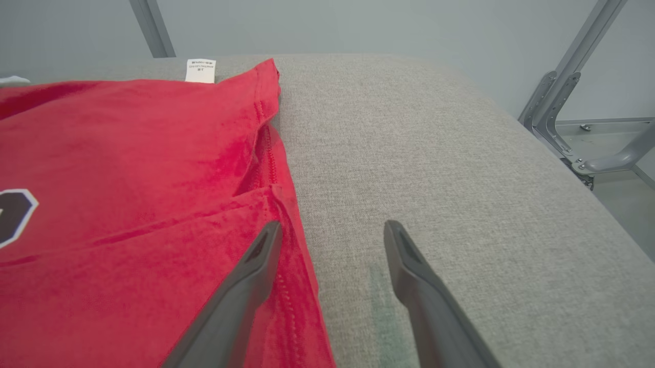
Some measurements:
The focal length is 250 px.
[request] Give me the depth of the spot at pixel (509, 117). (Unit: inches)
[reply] Looks like 9.2 inches.
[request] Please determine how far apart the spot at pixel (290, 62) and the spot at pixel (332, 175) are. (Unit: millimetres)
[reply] About 192 millimetres apart.
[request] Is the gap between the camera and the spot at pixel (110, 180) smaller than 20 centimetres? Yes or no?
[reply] yes
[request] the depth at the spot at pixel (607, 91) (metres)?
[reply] Somewhere near 0.703 metres.
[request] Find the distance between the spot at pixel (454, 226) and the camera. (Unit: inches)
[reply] Its depth is about 5.5 inches.
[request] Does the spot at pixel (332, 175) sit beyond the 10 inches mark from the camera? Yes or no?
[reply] no
